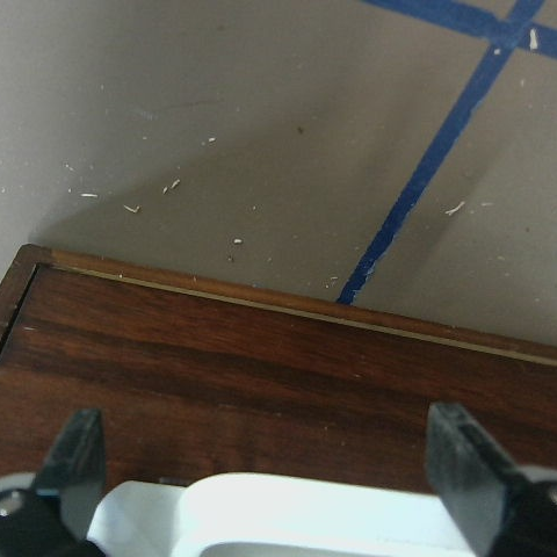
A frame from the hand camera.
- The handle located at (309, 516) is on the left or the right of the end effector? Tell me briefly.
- From what I can see, right.
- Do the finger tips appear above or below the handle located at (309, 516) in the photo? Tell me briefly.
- The finger tips appear above the handle located at (309, 516) in the photo.
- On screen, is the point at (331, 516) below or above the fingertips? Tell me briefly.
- In the shot, the point at (331, 516) is below the fingertips.
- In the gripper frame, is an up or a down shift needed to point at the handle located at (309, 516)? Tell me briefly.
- Go down.
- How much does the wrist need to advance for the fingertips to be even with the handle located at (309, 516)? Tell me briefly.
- Around 18 millimetres to go.
